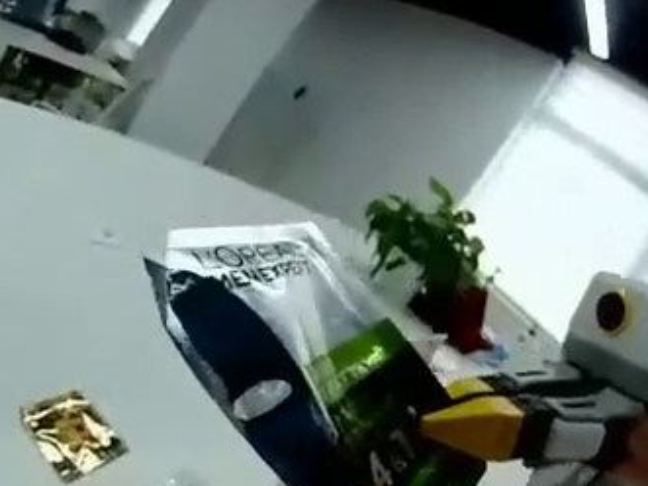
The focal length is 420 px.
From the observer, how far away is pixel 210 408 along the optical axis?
344mm

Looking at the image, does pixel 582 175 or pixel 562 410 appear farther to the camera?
pixel 582 175

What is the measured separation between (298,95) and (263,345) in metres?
3.59

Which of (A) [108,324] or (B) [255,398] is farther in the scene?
(A) [108,324]

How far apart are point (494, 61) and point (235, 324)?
3.15 meters

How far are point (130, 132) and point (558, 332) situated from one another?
305.3cm

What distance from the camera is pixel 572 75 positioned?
2.35 m

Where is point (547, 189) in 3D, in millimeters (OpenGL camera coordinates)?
(1397, 384, -2343)

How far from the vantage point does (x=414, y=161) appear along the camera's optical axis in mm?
2826

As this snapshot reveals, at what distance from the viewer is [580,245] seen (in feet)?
7.16

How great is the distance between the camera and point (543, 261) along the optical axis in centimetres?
228.7

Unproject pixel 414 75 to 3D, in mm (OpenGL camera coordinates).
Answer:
(679, 1298, -2954)

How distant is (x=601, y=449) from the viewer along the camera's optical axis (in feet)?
0.54

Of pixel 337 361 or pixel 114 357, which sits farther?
pixel 114 357

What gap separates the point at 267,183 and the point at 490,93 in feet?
6.26

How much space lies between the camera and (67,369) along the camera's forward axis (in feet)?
0.90

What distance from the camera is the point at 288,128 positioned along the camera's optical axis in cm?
343.6

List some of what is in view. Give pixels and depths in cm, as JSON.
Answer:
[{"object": "pouch", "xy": [296, 371], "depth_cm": 12.5}]
